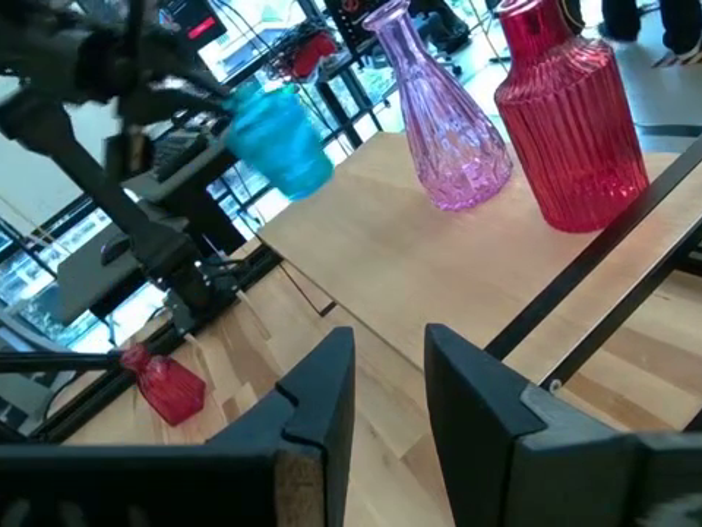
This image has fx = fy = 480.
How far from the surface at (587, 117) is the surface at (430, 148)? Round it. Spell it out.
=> thirteen centimetres
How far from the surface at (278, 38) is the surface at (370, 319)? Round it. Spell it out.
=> two hundred eighty-four centimetres
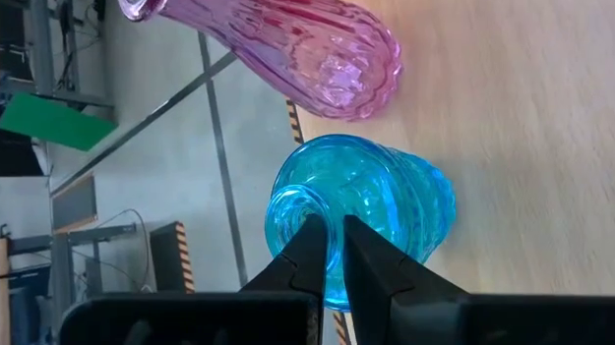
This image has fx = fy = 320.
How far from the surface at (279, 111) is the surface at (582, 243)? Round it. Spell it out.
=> one hundred fifty-seven centimetres
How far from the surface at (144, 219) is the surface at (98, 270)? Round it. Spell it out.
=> sixty-three centimetres
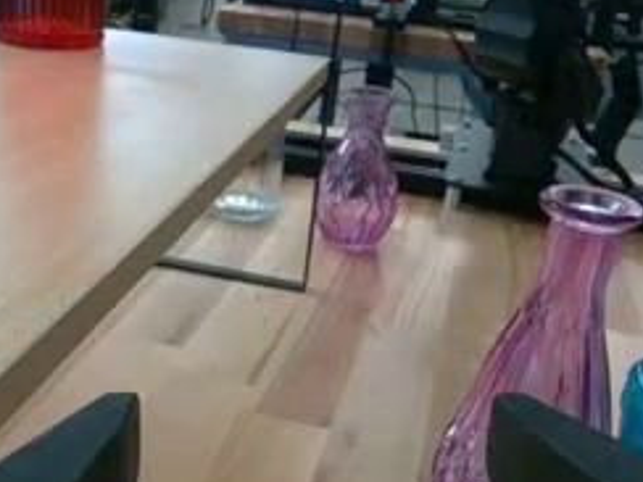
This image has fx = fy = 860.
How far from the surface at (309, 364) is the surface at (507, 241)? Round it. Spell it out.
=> twenty-seven centimetres
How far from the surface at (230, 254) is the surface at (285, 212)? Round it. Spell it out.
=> ten centimetres
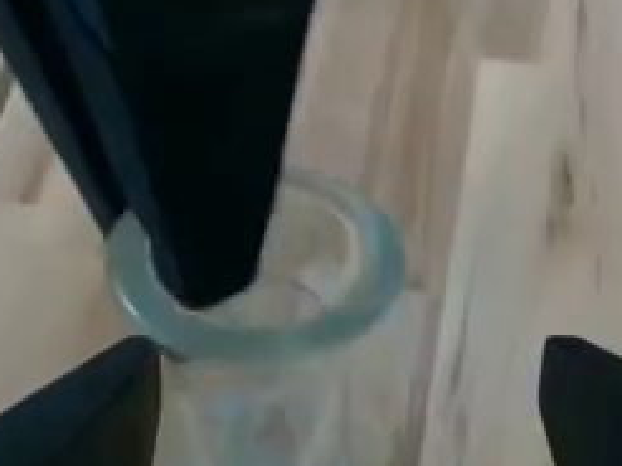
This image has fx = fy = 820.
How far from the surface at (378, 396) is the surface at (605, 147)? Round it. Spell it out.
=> eighteen centimetres
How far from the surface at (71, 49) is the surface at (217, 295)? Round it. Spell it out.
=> four centimetres
